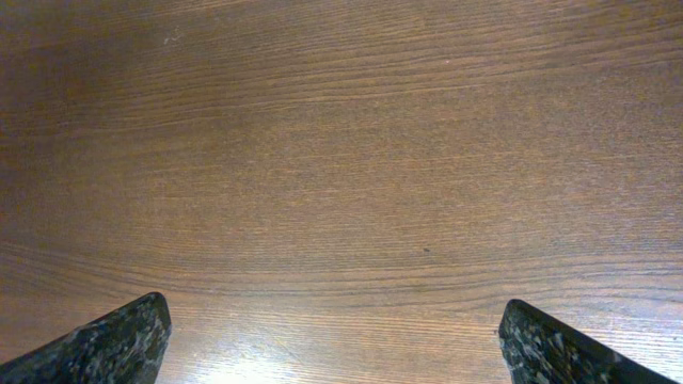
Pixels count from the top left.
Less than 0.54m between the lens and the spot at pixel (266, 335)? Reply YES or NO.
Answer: YES
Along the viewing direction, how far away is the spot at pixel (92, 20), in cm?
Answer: Maybe 37.0cm.
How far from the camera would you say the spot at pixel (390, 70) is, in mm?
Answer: That's 281mm.
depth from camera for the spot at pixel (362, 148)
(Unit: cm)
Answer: Roughly 28.5cm.
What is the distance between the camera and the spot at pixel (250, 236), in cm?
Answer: I'd say 31.0cm.
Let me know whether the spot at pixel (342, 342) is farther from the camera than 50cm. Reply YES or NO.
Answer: NO
